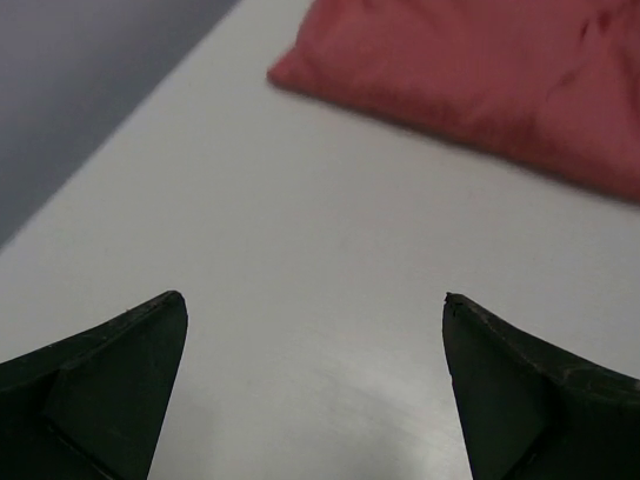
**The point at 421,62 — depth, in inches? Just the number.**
11

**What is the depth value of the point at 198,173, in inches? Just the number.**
11

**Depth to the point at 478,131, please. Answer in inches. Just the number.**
11

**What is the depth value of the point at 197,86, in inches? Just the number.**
13

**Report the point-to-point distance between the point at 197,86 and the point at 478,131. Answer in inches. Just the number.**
8

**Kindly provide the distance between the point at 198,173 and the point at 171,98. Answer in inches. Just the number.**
3

